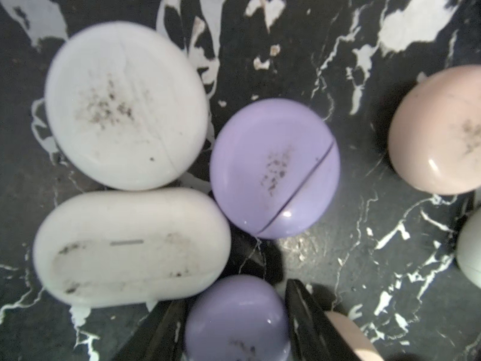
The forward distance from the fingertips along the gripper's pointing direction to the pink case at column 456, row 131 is 0.8 cm.
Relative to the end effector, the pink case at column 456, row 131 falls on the right.
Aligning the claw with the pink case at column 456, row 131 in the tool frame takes 7.7 cm to the right and 6.9 cm up.
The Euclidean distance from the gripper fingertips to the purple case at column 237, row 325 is 2.1 cm.
